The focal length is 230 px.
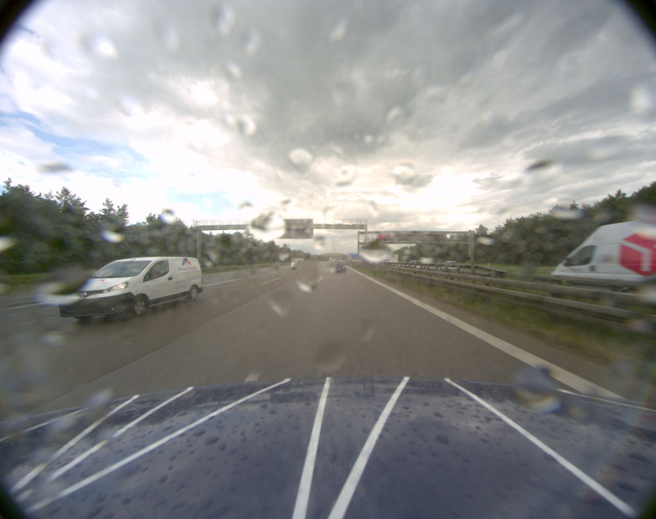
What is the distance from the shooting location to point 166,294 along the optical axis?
786 centimetres

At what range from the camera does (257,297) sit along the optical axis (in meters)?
10.8

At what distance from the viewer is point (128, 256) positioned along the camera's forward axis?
1240 inches

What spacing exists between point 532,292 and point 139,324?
390 inches

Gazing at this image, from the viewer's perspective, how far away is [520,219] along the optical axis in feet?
199

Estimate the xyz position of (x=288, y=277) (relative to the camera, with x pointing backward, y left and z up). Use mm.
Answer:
(-22124, 3964, -1510)

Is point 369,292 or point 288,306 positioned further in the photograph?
point 369,292

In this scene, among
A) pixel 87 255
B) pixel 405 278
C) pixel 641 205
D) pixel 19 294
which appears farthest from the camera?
pixel 641 205

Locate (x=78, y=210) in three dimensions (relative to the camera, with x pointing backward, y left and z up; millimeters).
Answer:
(-30825, 33609, 6844)

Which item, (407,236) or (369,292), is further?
(407,236)

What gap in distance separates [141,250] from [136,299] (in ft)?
121

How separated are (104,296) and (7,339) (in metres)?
1.95

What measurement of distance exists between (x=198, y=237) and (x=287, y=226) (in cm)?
2270

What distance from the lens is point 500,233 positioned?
251 feet

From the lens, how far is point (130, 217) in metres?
34.4

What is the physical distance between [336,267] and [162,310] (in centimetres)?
2349

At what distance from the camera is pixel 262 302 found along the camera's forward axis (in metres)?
9.42

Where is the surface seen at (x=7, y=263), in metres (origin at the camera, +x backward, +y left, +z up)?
(-20.25, 28.32, -0.17)

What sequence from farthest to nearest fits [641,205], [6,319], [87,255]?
[641,205] → [87,255] → [6,319]

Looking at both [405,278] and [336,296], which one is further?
[405,278]

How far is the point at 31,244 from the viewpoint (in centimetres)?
2421

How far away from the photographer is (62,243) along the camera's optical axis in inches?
999

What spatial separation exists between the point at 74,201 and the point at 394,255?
5508 centimetres
